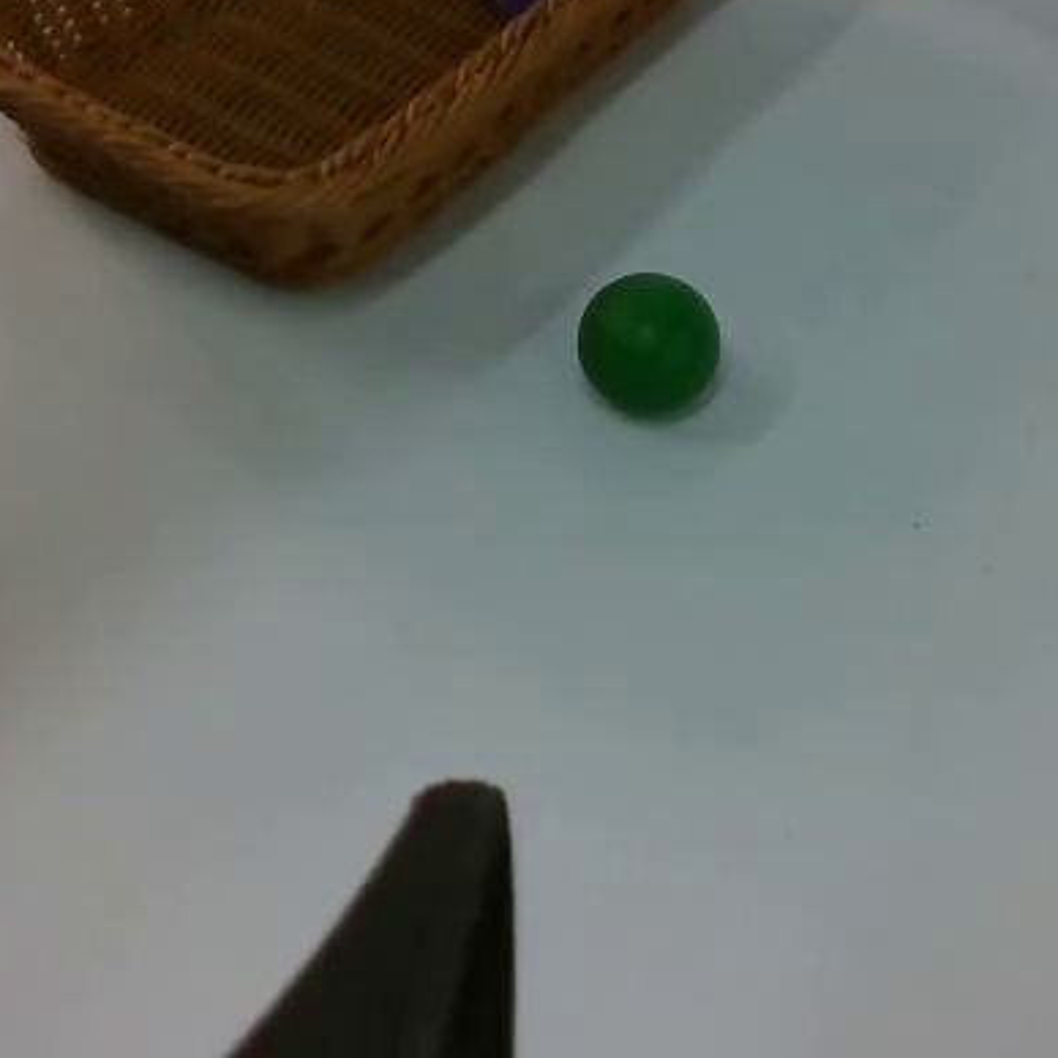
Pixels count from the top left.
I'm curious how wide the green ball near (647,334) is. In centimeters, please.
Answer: 4.3 cm, roughly.
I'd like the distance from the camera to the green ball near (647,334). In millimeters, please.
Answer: I'd estimate 507 mm.
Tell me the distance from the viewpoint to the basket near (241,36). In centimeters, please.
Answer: I'd say 64.9 cm.
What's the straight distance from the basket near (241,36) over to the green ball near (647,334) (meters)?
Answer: Looks like 0.243 m.
